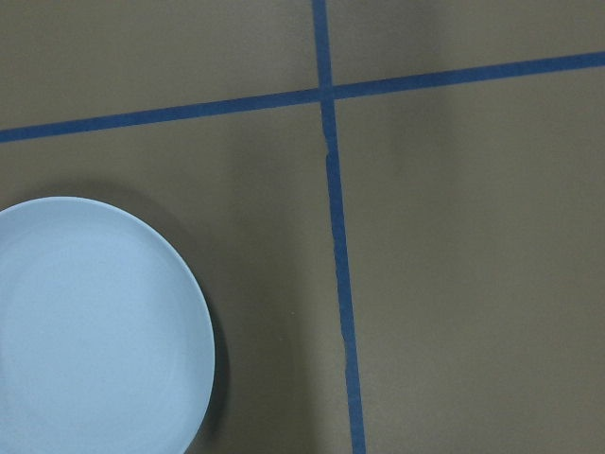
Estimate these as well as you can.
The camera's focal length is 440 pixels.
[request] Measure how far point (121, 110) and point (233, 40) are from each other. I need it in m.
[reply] 0.101 m
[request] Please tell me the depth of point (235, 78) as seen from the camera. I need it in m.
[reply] 0.328 m
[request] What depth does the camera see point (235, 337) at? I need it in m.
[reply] 0.333 m
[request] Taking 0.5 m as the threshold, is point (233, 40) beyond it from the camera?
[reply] Nope
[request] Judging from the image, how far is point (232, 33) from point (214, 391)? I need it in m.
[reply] 0.272 m
